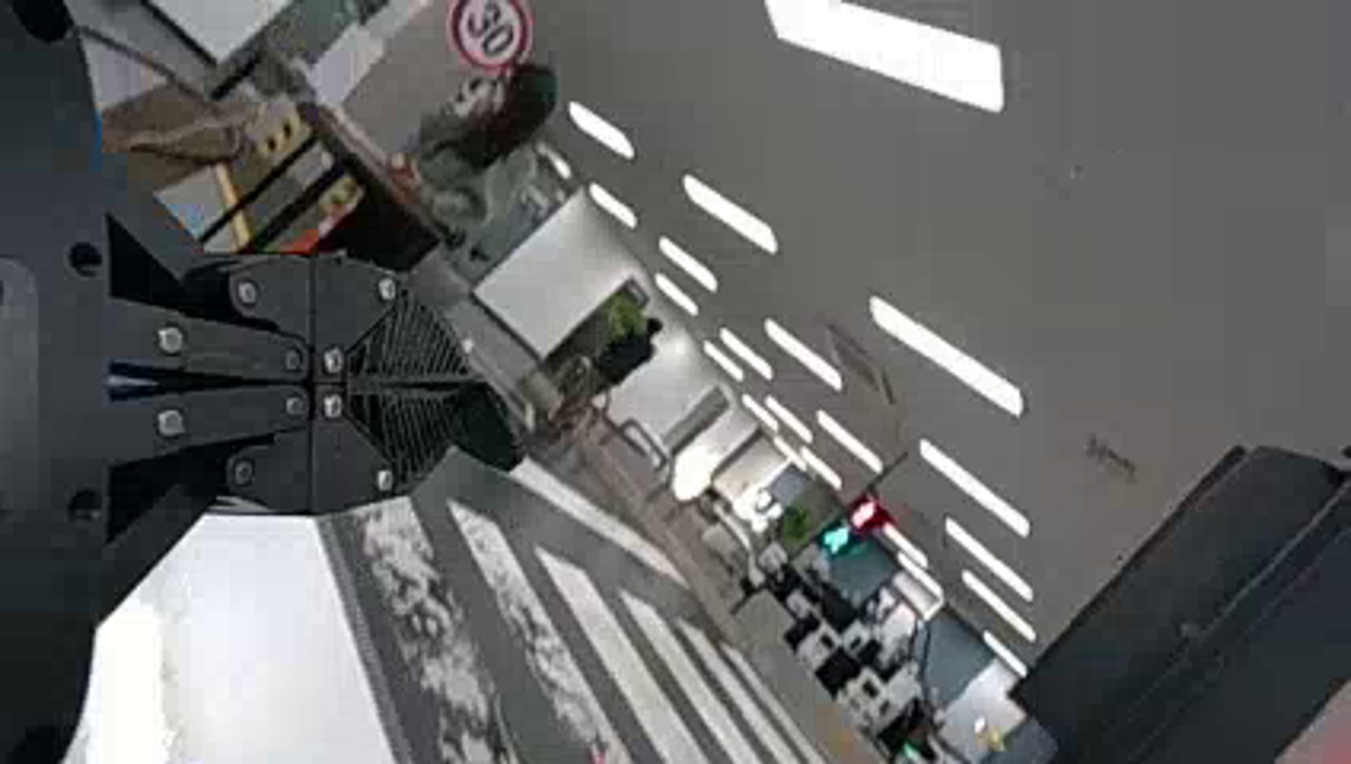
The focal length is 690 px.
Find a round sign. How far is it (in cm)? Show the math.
Location: (485, 49)
Edges: (450, 36), (530, 36)
Span in the image = 530 − 450 = 80 px
Real span ≈ 40.3 cm
Depth = focal length × real span ÷ span in the image = 690 × 40.3 ÷ 80 = 347.6 cm
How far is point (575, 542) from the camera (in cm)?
475.0
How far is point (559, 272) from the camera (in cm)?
963.3
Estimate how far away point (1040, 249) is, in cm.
295.9
